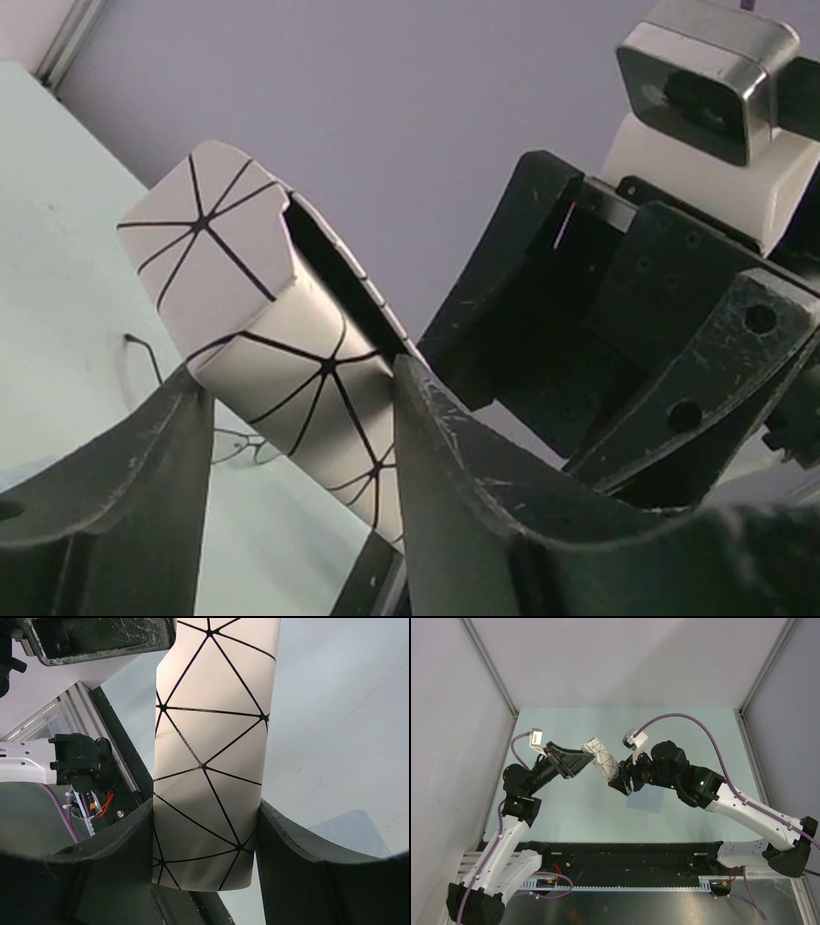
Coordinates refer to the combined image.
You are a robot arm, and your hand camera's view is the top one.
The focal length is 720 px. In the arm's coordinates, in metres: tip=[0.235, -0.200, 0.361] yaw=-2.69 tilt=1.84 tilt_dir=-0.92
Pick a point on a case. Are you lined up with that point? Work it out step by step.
Case: pixel (305, 372)
Going straight down, the gripper lands at: (301, 352)
Gap right in the image ≈ -0.001 m
Gap up in the image ≈ -0.009 m
Image right, in the arm's axes = (cos(yaw), sin(yaw)) = (cos(-2.69), sin(-2.69)) = (-0.900, -0.436)
Image up, in the arm's axes = (-sin(yaw), cos(yaw)) = (0.436, -0.900)
Move = gap right × image right + gap up × image up = -0.001 × (-0.900, -0.436) + (-0.009) × (0.436, -0.900) = (-0.003, 0.009) m
Goal = tip + move = (0.235, -0.200) + (-0.003, 0.009) = (0.232, -0.191) m
Length of the move = √((-0.003)² + 0.009²) = 0.009 m
Lined up (within 0.02 m)? 0.009 < 0.02, so yes
